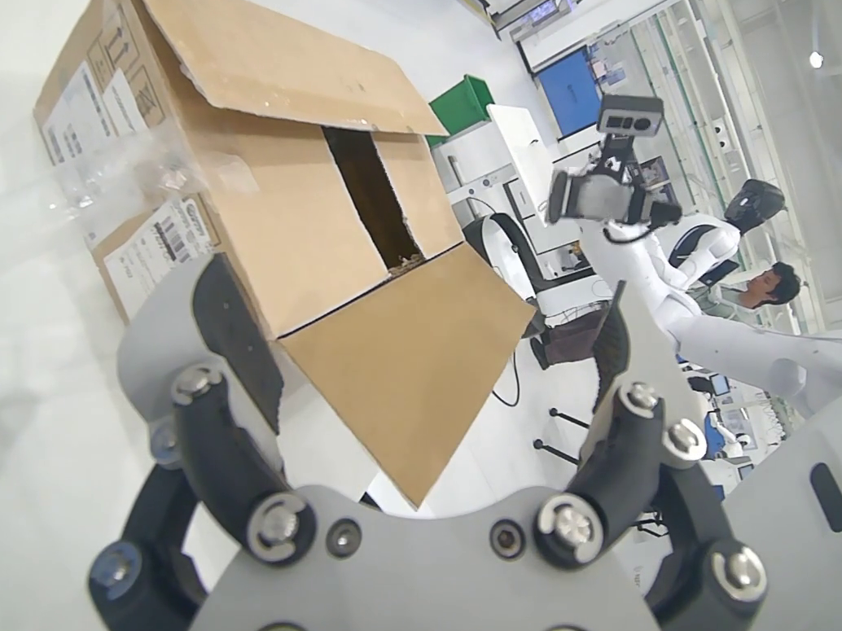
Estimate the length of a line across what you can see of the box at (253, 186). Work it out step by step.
True size ≈ 40.1 cm
Endpoints: (57, 60), (512, 352)
Apparent size = √((512 − 57)² + (352 − 60)²) = 541 px
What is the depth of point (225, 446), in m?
0.07
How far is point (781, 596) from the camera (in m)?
0.28
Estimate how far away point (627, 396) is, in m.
0.08
